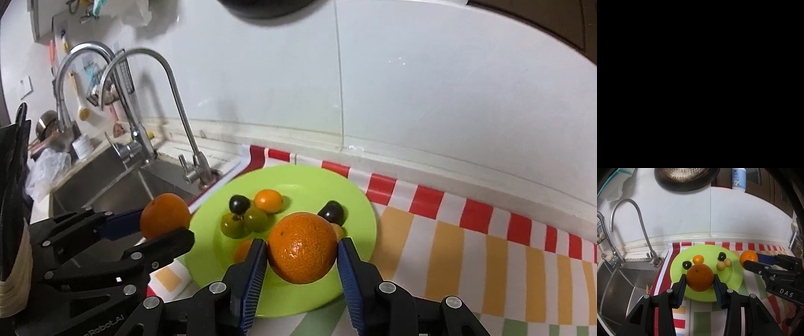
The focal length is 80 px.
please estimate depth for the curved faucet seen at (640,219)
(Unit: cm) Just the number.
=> 16.9
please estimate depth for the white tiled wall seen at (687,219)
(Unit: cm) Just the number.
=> 27.6
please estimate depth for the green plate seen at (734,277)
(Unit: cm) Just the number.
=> 19.8
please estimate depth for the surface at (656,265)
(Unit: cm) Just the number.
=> 27.6
